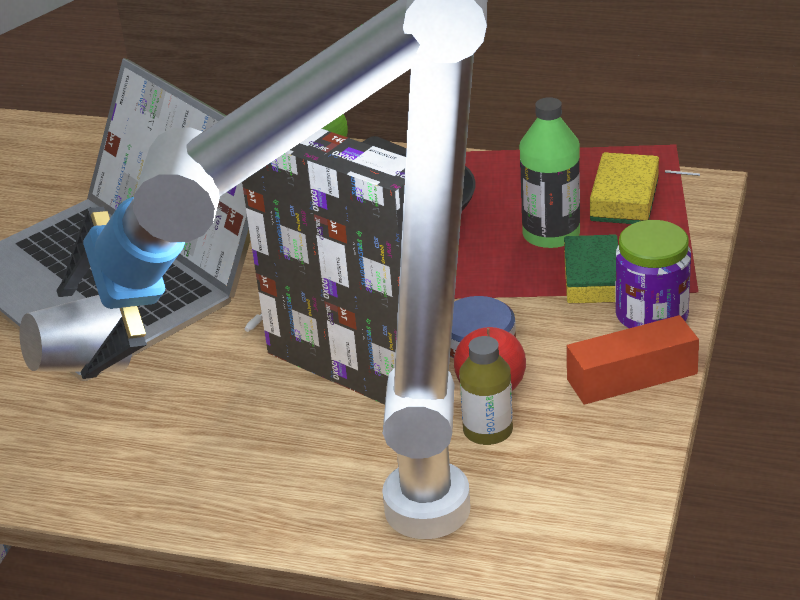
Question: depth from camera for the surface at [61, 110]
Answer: 400 centimeters

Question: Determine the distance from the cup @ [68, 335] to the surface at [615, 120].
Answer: 245 centimeters

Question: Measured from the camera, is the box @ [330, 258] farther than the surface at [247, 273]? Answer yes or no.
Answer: No

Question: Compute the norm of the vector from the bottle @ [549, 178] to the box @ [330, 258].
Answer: 35 centimeters

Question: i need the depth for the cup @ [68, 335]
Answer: 151 centimeters

